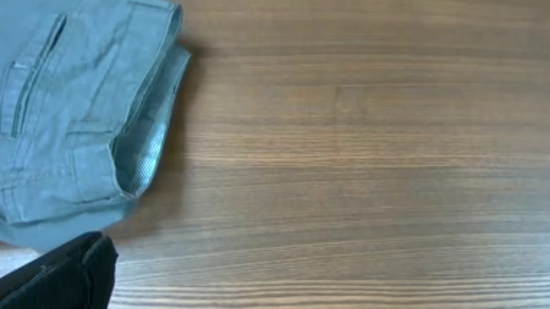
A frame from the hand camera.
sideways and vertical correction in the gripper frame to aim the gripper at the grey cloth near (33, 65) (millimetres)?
left by 288 millimetres and down by 98 millimetres
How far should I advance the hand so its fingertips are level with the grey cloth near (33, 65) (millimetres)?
329 millimetres
